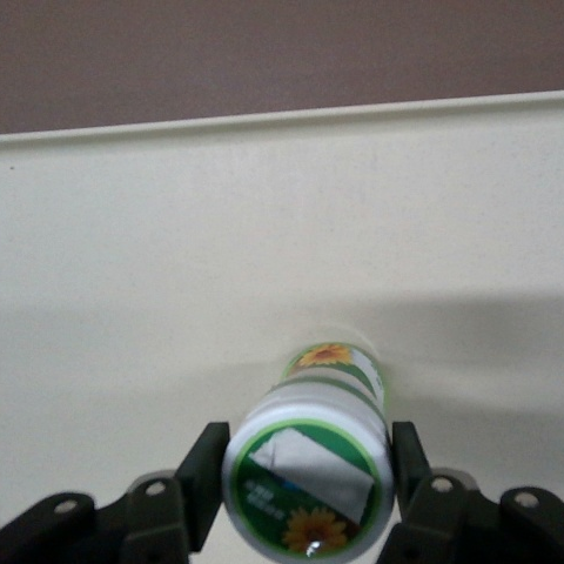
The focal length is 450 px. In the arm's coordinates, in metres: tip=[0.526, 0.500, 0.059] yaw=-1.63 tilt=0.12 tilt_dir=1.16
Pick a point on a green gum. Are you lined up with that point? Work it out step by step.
Green gum: pixel (310, 470)
Where the gripper would land: (311, 438)
Offset right in the image ≈ 0.004 m
Offset up in the image ≈ -0.001 m
Image right, in the arm's axes = (cos(yaw), sin(yaw)) = (cos(-1.63), sin(-1.63)) = (-0.059, -0.998)
Image up, in the arm's axes = (-sin(yaw), cos(yaw)) = (0.998, -0.059)
Move = offset right * image right + offset up * image up = 0.004 * (-0.059, -0.998) + (-0.001) * (0.998, -0.059) = (-0.001, -0.004) m
Target = tip + move = (0.526, 0.500) + (-0.001, -0.004) = (0.525, 0.496) m
Distance to move = sqrt((-0.001)^2 + (-0.004)^2) = 0.004 m
Lined up (within 0.02 m)? 0.004 < 0.02, so yes
